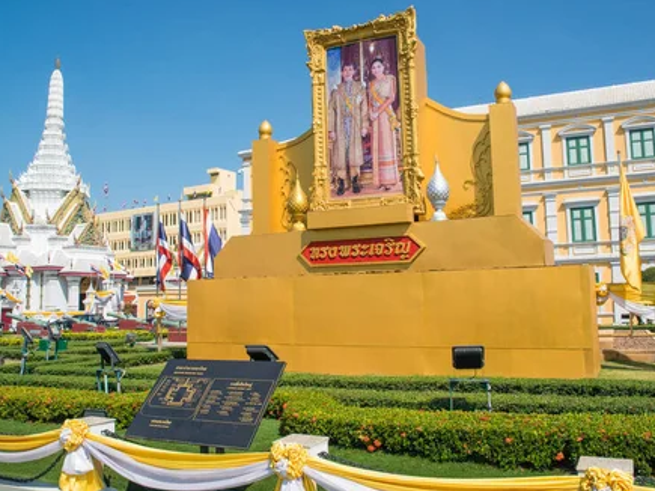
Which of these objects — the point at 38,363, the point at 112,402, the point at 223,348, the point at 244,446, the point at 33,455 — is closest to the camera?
the point at 244,446

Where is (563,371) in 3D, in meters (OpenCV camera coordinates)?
(5.29, 2.81, 13.56)

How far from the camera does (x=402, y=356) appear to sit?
50.1 ft

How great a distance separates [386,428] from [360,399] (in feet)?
9.10

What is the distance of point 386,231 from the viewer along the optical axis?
16093mm

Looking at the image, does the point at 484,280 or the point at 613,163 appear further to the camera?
the point at 613,163

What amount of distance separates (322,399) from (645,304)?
1318 centimetres

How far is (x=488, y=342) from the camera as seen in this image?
1431 centimetres

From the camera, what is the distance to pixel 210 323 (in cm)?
1799

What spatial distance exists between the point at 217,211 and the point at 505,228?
63674 mm

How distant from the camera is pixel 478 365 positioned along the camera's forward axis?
1135 centimetres

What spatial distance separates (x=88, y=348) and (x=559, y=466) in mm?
24353

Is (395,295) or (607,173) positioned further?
(607,173)

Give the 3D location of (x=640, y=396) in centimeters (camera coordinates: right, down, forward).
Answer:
(597, 288, 1154)

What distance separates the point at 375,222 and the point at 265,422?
249 inches

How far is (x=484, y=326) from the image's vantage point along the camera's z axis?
14.4 meters

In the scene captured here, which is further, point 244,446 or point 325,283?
point 325,283

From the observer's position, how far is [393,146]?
1670 cm

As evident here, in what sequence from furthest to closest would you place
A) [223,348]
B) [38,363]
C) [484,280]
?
[38,363], [223,348], [484,280]

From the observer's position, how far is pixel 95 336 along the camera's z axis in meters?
35.8

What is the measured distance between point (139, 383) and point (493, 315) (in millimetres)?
8773

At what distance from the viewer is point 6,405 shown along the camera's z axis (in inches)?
518

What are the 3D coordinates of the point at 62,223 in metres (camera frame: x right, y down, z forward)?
(-25.20, -2.08, 58.59)
